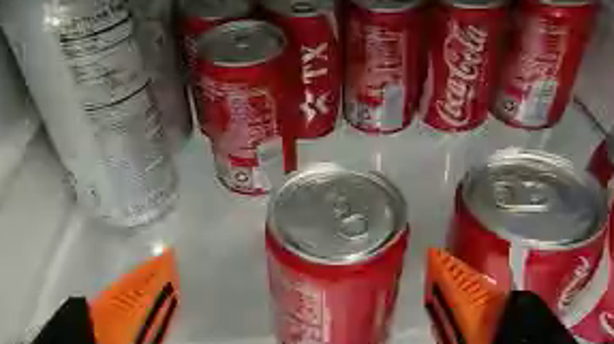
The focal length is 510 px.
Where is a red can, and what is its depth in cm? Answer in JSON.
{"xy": [336, 238], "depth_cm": 18.5}
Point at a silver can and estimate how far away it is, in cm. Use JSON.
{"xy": [65, 16], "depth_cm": 24.0}
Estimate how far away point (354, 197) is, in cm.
19.7
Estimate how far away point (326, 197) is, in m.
0.198
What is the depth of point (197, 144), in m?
0.380
